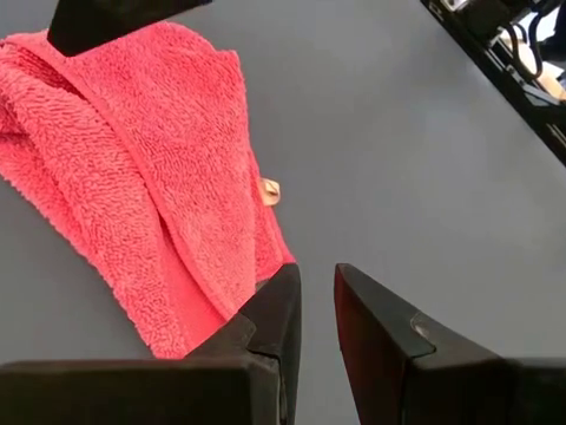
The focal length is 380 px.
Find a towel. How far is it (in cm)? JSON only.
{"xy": [125, 177], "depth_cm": 21.2}
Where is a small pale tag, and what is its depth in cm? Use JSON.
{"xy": [269, 188], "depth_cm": 27.8}
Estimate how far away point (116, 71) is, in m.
0.22
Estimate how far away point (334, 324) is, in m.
0.27
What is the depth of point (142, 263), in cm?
20.8
